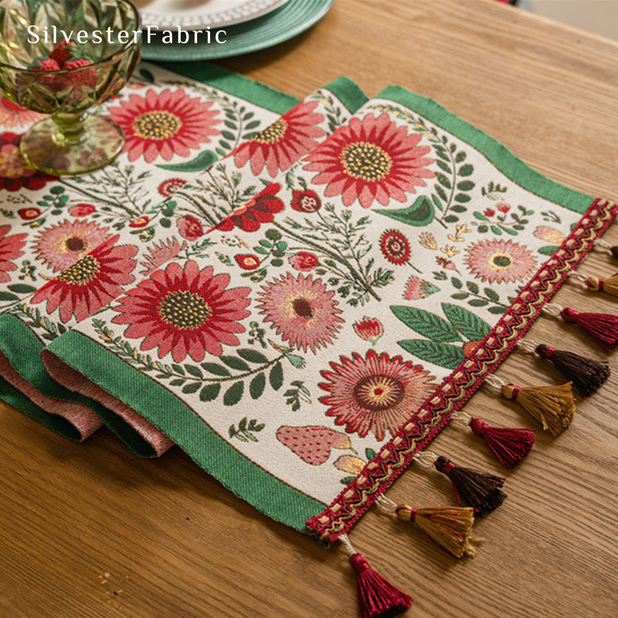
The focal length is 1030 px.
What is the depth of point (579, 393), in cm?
59.1
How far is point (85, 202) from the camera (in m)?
0.680
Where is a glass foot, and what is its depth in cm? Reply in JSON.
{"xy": [72, 146], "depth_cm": 71.3}
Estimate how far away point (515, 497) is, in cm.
55.0
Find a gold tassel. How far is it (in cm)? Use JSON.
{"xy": [444, 526], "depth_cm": 53.2}
